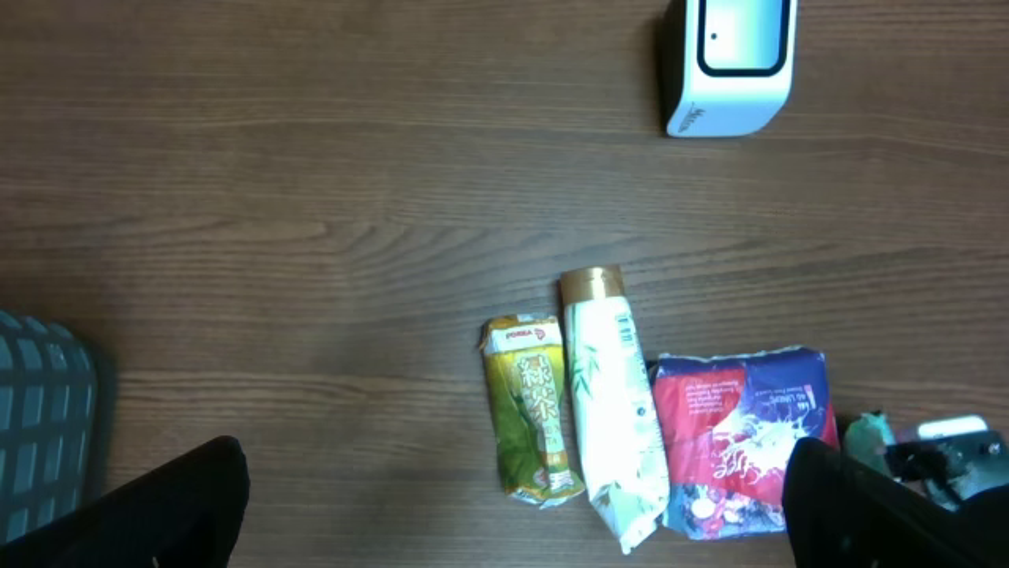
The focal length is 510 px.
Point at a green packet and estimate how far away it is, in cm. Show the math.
Location: (524, 344)
Edge pixels: (517, 316), (545, 506)
Apparent size = √((545 - 517)² + (506 - 316)²) = 192 px
True size ≈ 13.5 cm
Distance = focal length · true size / apparent size = 510 · 13.5 / 192 = 35.9 cm
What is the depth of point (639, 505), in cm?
36.0
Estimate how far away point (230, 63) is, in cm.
43.5
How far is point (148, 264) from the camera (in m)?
0.404
